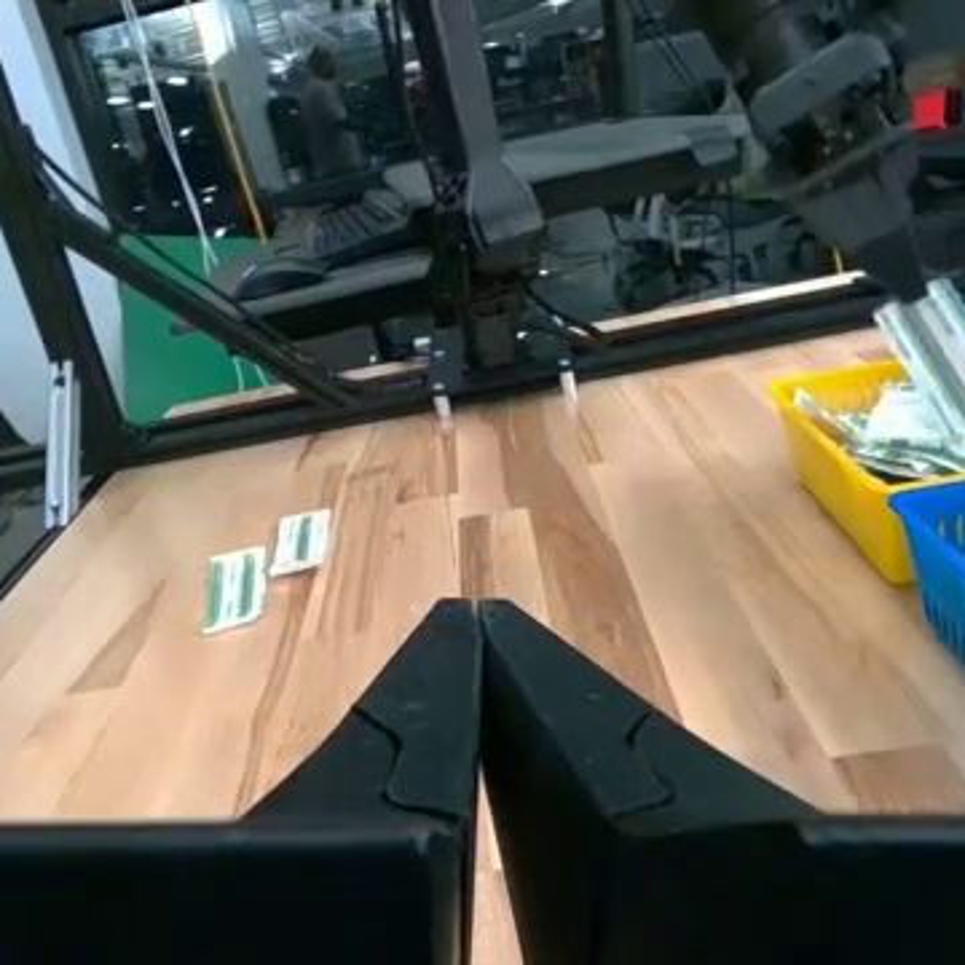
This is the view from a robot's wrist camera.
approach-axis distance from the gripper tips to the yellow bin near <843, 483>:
11 in
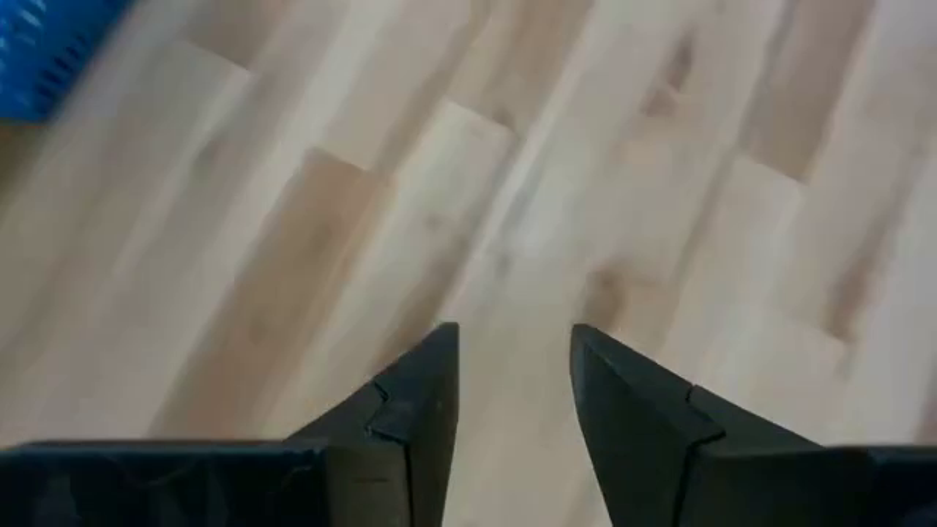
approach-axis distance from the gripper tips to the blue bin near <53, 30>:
5 in
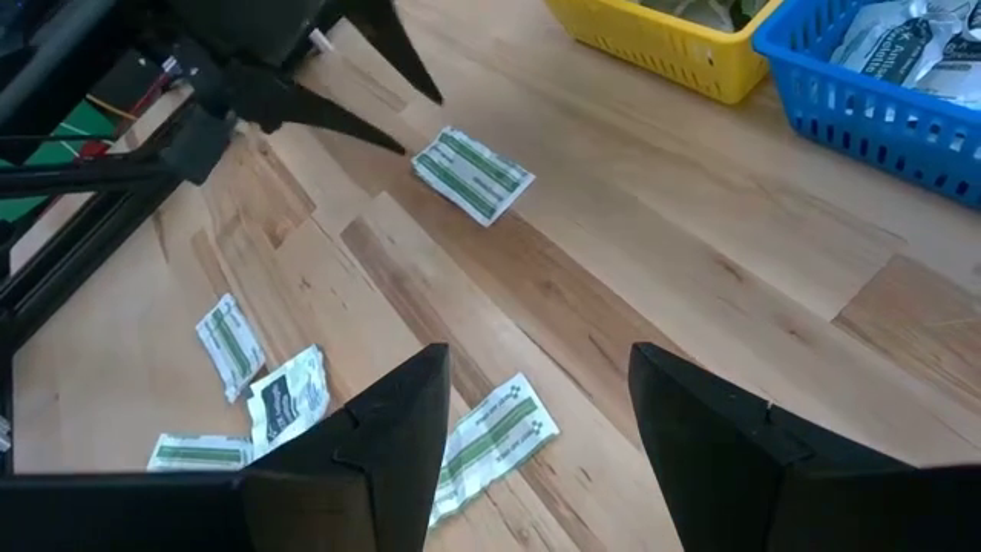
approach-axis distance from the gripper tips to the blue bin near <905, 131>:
3 in
